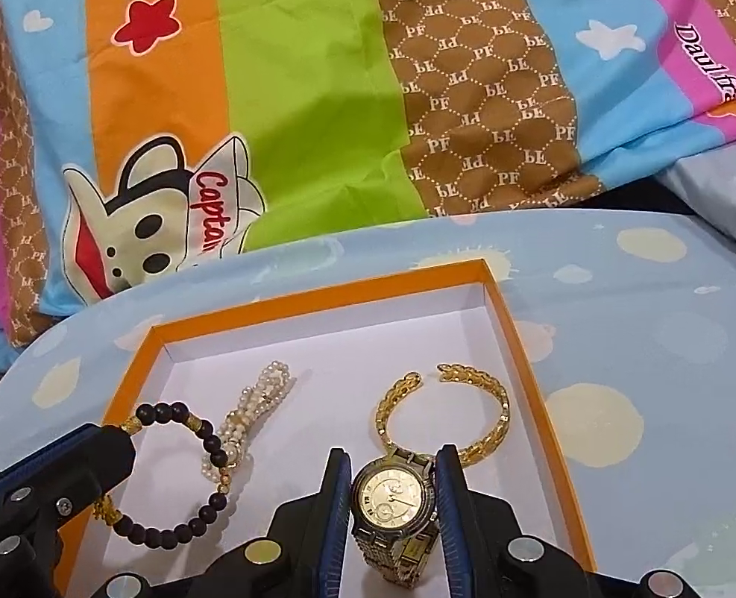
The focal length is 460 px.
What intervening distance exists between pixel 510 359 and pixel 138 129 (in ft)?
1.203

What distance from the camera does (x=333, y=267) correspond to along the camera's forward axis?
32.9 centimetres

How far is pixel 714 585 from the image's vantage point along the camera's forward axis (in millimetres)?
101

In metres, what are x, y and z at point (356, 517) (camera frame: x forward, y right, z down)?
(0.106, -0.003, 0.054)

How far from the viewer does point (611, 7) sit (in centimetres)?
33.5

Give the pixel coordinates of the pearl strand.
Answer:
(259,403)

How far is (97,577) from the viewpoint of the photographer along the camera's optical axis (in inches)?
6.15

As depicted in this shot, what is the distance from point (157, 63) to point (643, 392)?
17.83 inches

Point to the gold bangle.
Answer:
[441,407]

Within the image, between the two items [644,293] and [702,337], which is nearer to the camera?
[702,337]

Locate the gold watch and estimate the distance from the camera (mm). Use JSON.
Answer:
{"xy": [394, 496], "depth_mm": 107}

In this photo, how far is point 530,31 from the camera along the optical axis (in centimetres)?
34.6

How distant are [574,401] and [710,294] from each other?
0.127 metres

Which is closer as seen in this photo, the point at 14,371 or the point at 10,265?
the point at 14,371

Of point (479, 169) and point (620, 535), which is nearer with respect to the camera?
point (620, 535)

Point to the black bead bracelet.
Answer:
[183, 474]

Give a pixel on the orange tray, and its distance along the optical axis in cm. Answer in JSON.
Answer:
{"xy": [538, 417], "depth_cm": 16.0}

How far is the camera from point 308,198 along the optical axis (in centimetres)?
37.3

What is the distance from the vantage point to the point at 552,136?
325 millimetres

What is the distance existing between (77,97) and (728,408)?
0.537 meters

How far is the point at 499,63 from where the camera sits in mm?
349

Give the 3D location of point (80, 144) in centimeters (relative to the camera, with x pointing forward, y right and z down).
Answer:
(35.3, -26.7, -15.0)
